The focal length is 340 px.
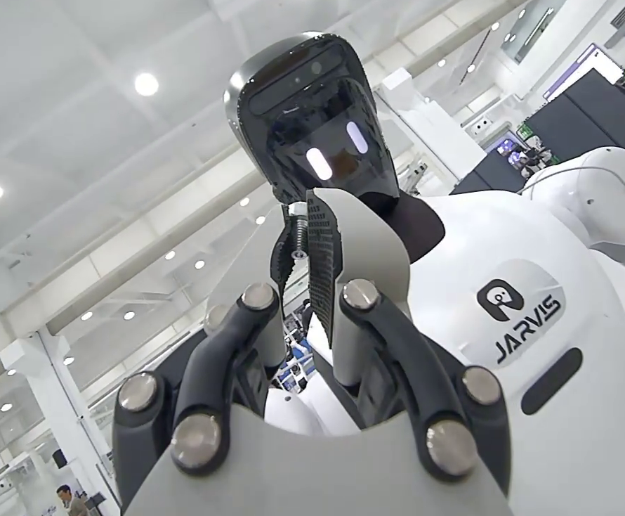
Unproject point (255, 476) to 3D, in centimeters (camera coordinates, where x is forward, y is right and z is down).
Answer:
(5.9, -1.0, 3.5)

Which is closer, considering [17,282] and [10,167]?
[10,167]

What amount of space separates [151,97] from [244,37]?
1.132 m

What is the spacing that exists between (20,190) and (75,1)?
1983 millimetres

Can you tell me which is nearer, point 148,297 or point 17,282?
point 17,282

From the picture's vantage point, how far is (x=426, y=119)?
4375mm

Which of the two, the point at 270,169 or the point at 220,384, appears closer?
the point at 220,384

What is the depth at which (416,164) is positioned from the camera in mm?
5304

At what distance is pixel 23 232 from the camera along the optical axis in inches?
147.52

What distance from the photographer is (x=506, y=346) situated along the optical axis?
257 mm

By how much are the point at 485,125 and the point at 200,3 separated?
499.5 cm

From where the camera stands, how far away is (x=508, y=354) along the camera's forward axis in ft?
0.839

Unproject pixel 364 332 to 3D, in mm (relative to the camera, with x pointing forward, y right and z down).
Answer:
(83, 11, 18)

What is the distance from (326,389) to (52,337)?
18.902 feet

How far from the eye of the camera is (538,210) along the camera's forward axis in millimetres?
324

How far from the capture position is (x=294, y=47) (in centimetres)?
30.1

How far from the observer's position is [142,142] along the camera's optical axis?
367.6 centimetres

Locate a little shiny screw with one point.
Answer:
(296,217)
